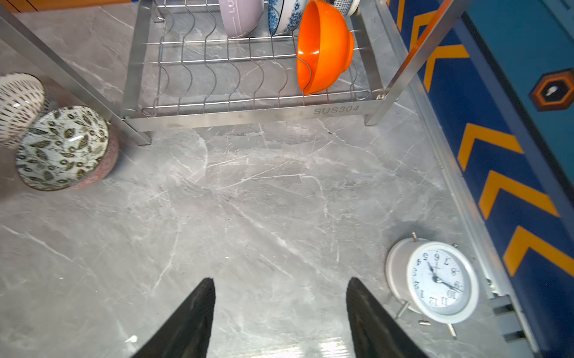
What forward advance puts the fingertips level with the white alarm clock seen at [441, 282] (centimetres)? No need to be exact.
9 centimetres.

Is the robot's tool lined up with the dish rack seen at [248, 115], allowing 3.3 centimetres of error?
No.

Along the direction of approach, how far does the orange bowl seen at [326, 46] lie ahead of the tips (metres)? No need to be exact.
0.22 metres.

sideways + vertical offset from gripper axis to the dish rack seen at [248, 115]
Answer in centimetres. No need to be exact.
5 centimetres to the left; 3 centimetres up.

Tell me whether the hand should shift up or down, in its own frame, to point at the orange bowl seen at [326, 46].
Up.

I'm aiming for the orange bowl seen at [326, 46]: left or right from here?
Right.

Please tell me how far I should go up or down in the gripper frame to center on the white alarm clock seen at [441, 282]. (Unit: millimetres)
119 millimetres down.

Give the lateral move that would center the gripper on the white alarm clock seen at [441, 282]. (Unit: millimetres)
184 millimetres to the right.

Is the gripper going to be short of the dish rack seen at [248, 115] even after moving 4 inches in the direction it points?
Yes.

